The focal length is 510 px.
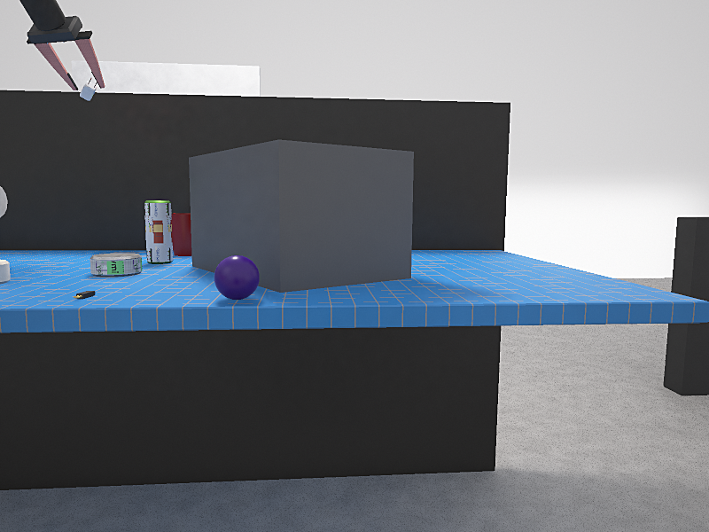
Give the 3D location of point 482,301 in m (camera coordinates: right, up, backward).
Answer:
(0.175, -0.048, -0.699)

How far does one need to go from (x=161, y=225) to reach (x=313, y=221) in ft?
1.506

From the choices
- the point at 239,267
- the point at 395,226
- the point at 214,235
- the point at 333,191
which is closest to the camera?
the point at 239,267

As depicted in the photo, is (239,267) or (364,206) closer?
(239,267)

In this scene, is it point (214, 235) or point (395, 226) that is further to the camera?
point (214, 235)

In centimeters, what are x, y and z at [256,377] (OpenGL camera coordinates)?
(-28.0, -31.8, -146.1)

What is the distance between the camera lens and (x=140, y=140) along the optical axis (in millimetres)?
1356

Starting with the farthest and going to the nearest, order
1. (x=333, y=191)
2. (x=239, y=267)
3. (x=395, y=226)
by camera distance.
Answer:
(x=395, y=226) > (x=333, y=191) > (x=239, y=267)

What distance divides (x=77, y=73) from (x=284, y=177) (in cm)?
216.1

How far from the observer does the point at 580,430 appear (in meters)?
1.845

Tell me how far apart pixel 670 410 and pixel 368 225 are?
1834mm

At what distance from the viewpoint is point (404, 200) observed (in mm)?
878

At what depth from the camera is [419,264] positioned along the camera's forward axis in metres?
1.112

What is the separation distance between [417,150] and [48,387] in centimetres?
121.6

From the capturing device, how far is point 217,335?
4.715ft

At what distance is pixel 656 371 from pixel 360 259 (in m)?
2.294

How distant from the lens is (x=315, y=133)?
139.3cm

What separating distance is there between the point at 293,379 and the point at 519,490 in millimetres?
716

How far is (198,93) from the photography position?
2431 mm

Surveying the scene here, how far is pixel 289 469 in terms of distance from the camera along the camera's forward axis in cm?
150.3

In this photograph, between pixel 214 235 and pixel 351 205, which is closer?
pixel 351 205

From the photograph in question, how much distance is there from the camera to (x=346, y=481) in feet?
4.917

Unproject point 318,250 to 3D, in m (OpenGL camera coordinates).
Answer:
(-0.055, 0.024, -0.784)
